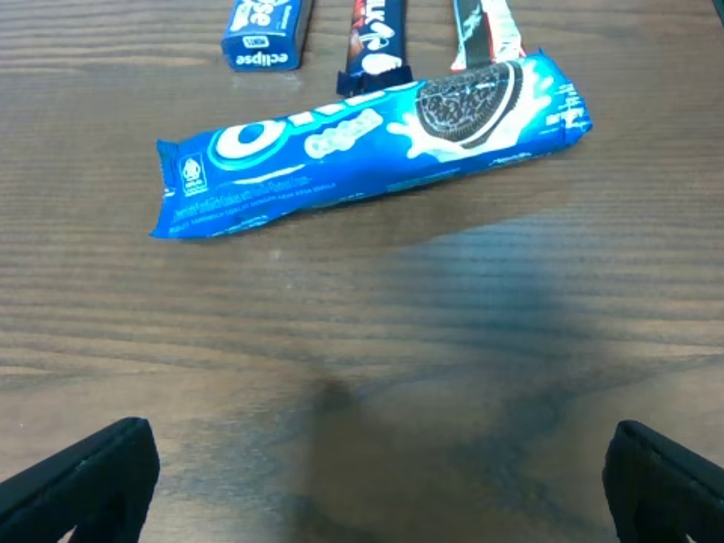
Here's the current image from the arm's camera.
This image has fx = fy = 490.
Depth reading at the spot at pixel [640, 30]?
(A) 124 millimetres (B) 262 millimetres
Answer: B
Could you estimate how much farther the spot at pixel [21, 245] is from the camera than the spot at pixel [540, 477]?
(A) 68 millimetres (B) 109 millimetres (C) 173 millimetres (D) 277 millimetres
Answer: A
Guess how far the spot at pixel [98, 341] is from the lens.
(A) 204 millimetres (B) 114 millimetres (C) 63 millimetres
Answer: A
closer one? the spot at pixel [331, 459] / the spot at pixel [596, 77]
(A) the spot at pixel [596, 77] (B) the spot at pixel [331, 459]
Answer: B
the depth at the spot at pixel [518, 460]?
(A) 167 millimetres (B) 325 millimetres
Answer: A
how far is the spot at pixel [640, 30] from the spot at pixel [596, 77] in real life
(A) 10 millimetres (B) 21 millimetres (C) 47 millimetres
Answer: C
